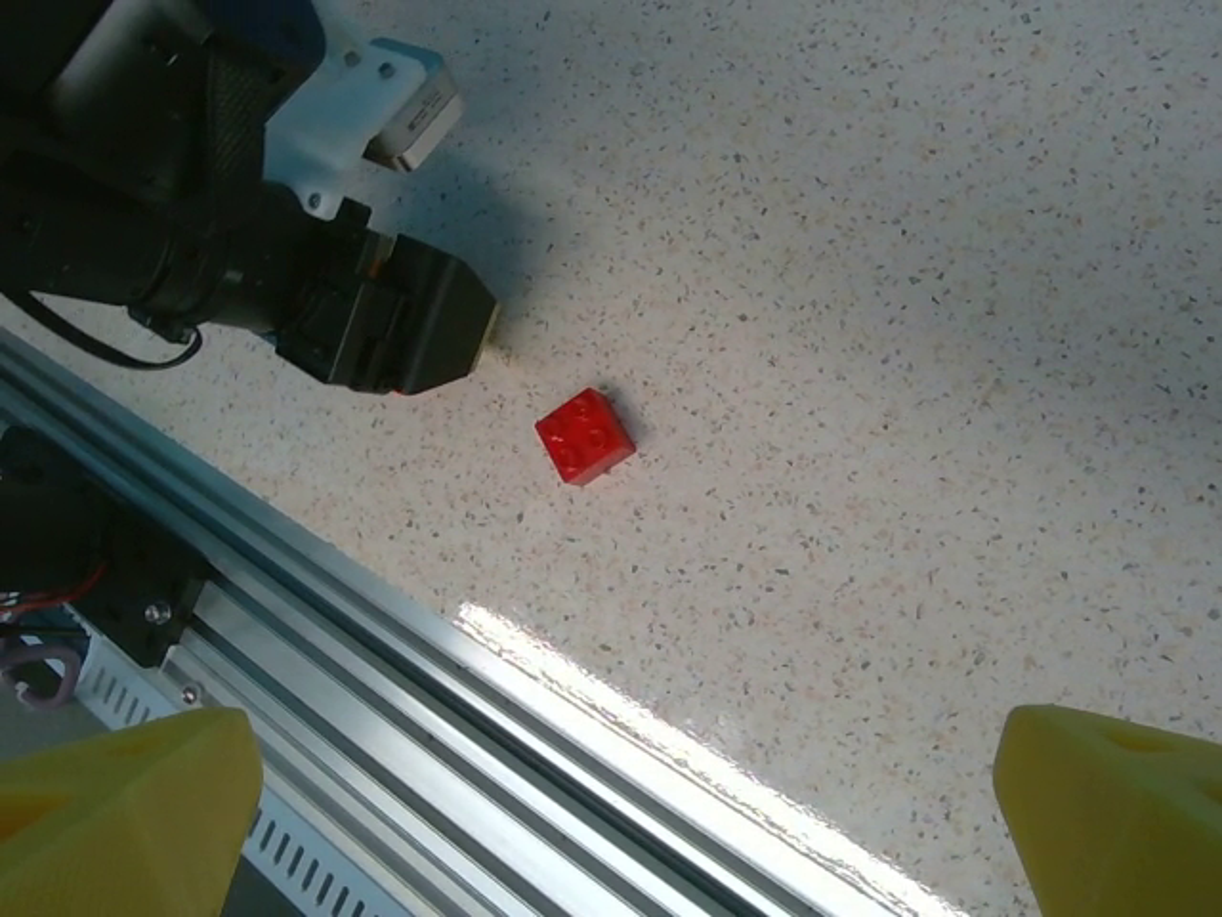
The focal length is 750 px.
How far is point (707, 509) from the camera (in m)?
0.324
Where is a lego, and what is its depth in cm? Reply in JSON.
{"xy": [583, 434], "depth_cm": 32.8}
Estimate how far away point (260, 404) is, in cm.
42.2
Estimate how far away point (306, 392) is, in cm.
41.1
